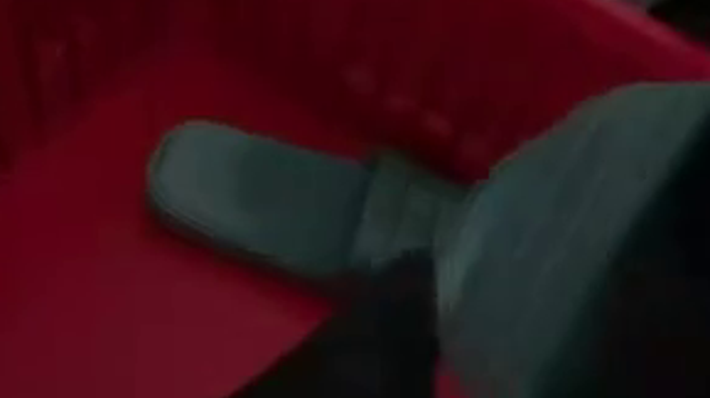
the point at 637,283 / the point at 175,357 distance (mm) = 419
the point at 165,74 to the point at 47,330 straight line (mm) = 208
more remote of the point at 47,330 and the point at 637,283 = point at 47,330
range to the point at 165,74 (mm) = 601
direct distance the point at 241,148–the point at 62,217 (mm) = 118
the point at 65,261 distance to camera (mm) = 504
the point at 175,357 camera distance (mm) = 484
